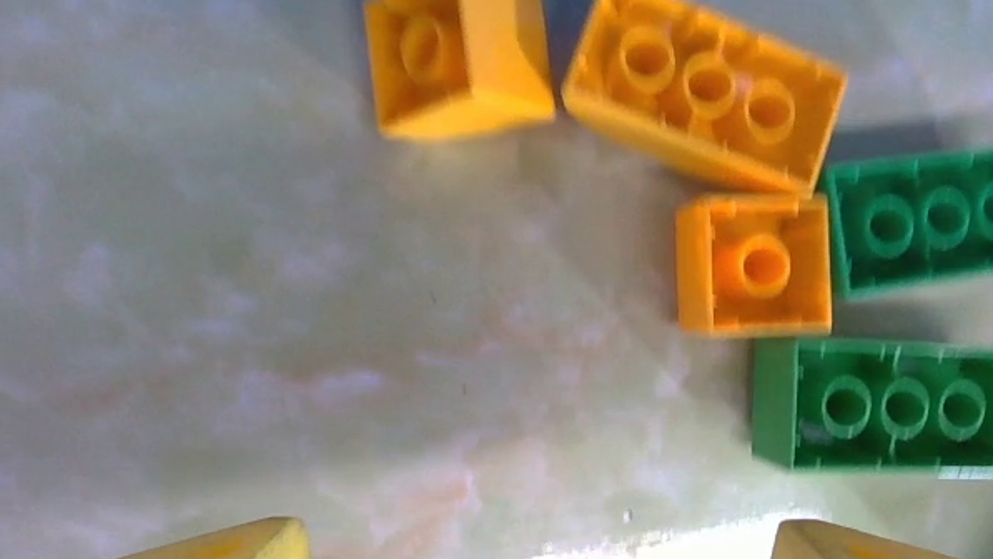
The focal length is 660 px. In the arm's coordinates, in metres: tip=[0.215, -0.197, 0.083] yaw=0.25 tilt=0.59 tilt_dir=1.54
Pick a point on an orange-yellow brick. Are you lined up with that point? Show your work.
Orange-yellow brick: pixel (752, 253)
Where the gripper would land: (489, 440)
Offset right in the picture ~ 0.062 m
Offset up in the picture ~ 0.047 m
Picture right, in the arm's axes = (cos(yaw), sin(yaw)) = (cos(0.25), sin(0.25)) = (0.969, 0.247)
Picture up, in the arm's axes = (-sin(yaw), cos(yaw)) = (-0.247, 0.969)
Move = offset right * picture right + offset up * picture up = 0.062 * (0.969, 0.247) + 0.047 * (-0.247, 0.969) = (0.048, 0.061) m
New position = tip + move = (0.215, -0.197) + (0.048, 0.061) = (0.263, -0.136) m
Distance to move = sqrt(0.048**2 + 0.061**2) = 0.078 m
Lined up (within 0.02 m)? 0.078 >= 0.02, so no
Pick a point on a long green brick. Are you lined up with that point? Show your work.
Long green brick: pixel (840, 403)
Where the gripper would land: (489, 440)
Offset right in the picture ~ 0.086 m
Offset up in the picture ~ 0.011 m
Picture right, in the arm's axes = (cos(yaw), sin(yaw)) = (cos(0.25), sin(0.25)) = (0.969, 0.247)
Picture up, in the arm's axes = (-sin(yaw), cos(yaw)) = (-0.247, 0.969)
Move = offset right * picture right + offset up * picture up = 0.086 * (0.969, 0.247) + 0.011 * (-0.247, 0.969) = (0.081, 0.032) m
New position = tip + move = (0.215, -0.197) + (0.081, 0.032) = (0.296, -0.165) m
Distance to move = sqrt(0.081**2 + 0.032**2) = 0.087 m
Lined up (within 0.02 m)? 0.087 >= 0.02, so no
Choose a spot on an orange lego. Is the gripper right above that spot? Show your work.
Orange lego: pixel (677, 82)
Where the gripper would land: (489, 440)
Offset right in the picture ~ 0.041 m
Offset up in the picture ~ 0.087 m
Picture right, in the arm's axes = (cos(yaw), sin(yaw)) = (cos(0.25), sin(0.25)) = (0.969, 0.247)
Picture up, in the arm's axes = (-sin(yaw), cos(yaw)) = (-0.247, 0.969)
Move = offset right * picture right + offset up * picture up = 0.041 * (0.969, 0.247) + 0.087 * (-0.247, 0.969) = (0.018, 0.094) m
New position = tip + move = (0.215, -0.197) + (0.018, 0.094) = (0.233, -0.103) m
Distance to move = sqrt(0.018**2 + 0.094**2) = 0.096 m
Lined up (within 0.02 m)? 0.096 >= 0.02, so no
